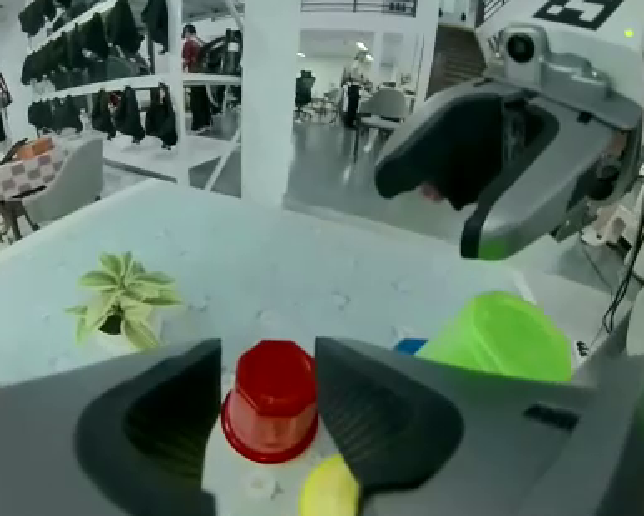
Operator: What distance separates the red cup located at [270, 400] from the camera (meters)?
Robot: approximately 0.124 meters
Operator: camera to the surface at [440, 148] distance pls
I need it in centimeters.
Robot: approximately 14.3 centimeters
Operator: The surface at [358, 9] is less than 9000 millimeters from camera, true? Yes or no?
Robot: yes
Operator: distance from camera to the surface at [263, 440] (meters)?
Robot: approximately 0.140 meters
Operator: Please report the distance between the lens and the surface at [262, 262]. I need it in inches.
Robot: approximately 13.0 inches
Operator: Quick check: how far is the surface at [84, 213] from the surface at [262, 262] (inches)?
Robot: approximately 14.0 inches
